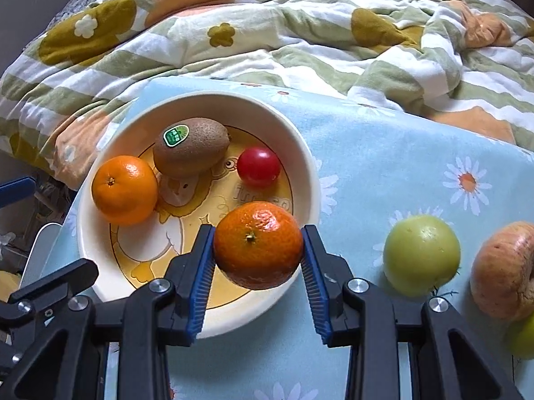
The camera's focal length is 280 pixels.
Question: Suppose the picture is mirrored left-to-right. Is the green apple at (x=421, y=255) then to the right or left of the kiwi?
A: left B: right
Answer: A

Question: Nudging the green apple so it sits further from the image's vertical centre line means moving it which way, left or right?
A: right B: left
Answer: A

